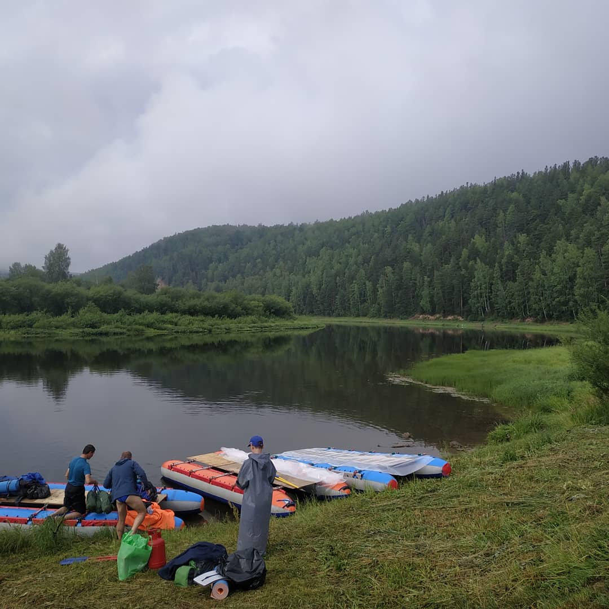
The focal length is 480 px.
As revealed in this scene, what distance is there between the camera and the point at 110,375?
43.9 metres

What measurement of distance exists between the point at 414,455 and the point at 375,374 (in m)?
25.8

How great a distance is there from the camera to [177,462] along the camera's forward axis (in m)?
19.0

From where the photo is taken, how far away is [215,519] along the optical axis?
15.5m

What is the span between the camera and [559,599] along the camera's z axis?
17.5 feet

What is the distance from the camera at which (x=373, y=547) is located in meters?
7.82

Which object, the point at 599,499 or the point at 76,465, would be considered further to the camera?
the point at 76,465

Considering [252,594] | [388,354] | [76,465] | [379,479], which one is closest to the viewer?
[252,594]

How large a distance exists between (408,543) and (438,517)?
55.3 inches

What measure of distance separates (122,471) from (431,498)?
22.8 feet

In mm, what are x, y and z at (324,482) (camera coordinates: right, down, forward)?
(671, 5980, 16000)

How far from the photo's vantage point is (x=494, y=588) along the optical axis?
5855mm

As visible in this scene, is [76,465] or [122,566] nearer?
[122,566]

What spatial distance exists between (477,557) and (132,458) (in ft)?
60.5

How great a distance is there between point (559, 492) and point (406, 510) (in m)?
2.89

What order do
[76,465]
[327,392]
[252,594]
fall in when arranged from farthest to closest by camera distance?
1. [327,392]
2. [76,465]
3. [252,594]

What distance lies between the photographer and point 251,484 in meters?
8.08

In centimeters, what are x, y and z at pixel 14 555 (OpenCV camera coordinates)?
(-599, 518, 988)

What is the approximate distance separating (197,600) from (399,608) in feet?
9.07

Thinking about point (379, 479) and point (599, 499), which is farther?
point (379, 479)

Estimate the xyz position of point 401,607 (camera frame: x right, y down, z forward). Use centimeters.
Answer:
(120, 372, 588)

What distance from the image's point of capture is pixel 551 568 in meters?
5.97

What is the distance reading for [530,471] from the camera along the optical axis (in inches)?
425
